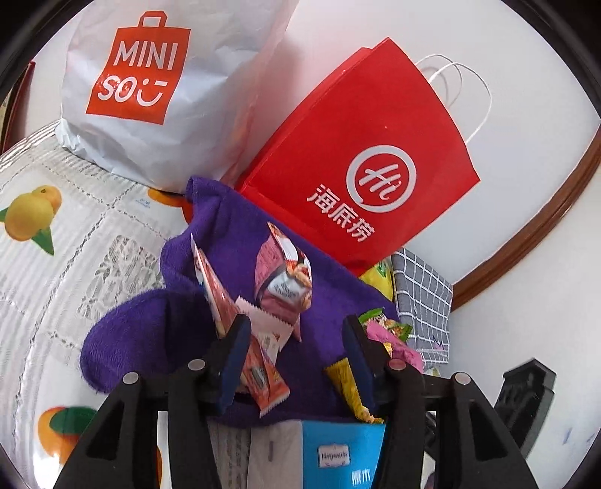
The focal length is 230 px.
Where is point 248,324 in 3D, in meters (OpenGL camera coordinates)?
(-0.024, -0.031, -0.111)

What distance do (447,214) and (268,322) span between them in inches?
17.59

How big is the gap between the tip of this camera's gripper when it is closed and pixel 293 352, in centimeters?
9.2

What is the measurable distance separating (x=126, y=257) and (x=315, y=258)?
0.708 feet

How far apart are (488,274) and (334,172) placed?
64.5 centimetres

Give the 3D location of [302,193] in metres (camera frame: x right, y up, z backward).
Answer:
(0.007, 0.076, -0.249)

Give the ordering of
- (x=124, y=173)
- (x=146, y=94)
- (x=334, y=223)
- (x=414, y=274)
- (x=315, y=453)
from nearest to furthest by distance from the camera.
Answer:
(x=315, y=453), (x=146, y=94), (x=124, y=173), (x=334, y=223), (x=414, y=274)

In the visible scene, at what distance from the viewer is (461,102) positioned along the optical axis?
0.795 ft

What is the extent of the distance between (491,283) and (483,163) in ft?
1.364

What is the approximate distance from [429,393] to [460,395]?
0.040 ft

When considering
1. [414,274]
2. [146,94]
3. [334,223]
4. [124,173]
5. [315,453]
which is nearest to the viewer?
[315,453]

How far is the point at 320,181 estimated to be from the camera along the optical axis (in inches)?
9.40

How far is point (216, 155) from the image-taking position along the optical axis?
20.1 centimetres

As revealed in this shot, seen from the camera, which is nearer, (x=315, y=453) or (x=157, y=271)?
(x=315, y=453)

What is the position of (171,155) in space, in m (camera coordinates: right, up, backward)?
(-0.112, 0.095, -0.170)

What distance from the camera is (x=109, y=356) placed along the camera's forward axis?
0.081 m

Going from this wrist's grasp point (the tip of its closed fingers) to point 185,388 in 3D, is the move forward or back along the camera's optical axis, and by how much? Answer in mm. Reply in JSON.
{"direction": "back", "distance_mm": 68}

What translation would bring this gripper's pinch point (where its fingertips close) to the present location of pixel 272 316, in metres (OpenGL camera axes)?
(-0.020, -0.012, -0.062)

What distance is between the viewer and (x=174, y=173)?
7.52 inches

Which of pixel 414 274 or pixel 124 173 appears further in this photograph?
pixel 414 274

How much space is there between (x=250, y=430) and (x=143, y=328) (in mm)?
103

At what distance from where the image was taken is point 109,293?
119mm

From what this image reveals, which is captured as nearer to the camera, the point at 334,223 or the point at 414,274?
the point at 334,223

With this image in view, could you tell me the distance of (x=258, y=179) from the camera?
23.7cm

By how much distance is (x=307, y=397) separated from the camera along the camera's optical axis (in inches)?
7.28

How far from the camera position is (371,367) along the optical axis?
0.249ft

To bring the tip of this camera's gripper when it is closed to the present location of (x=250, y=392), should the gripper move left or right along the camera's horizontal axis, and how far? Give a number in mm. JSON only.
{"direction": "left", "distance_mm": 27}
